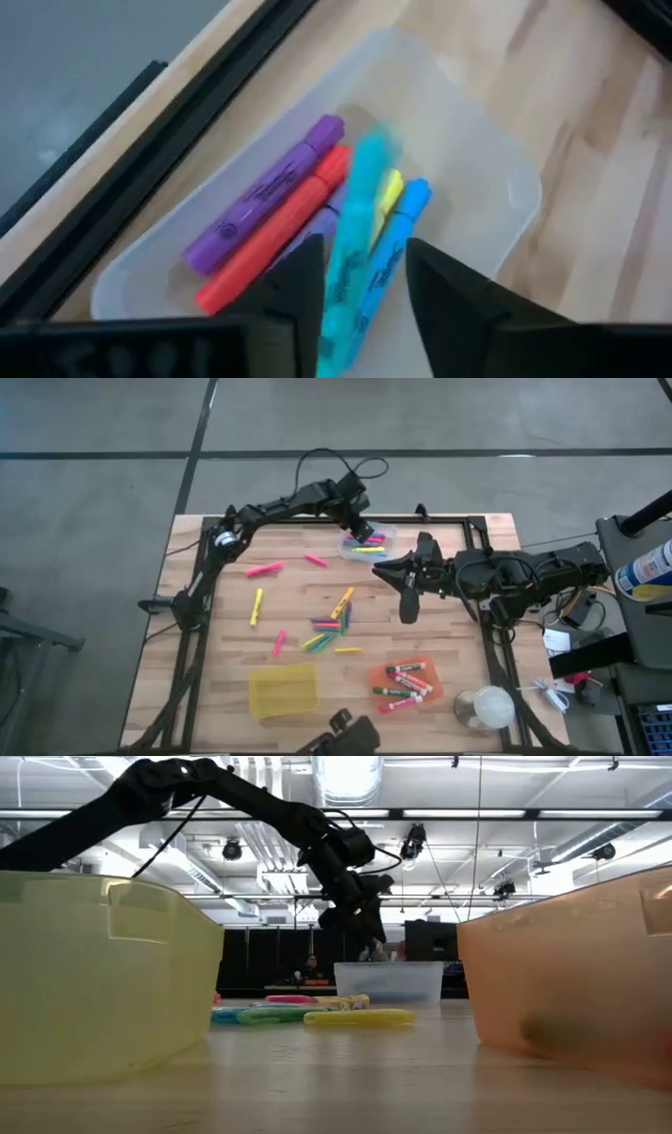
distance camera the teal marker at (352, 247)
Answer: 17.8 cm.
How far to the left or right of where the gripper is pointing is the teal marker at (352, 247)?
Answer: Left: 0.3 cm.
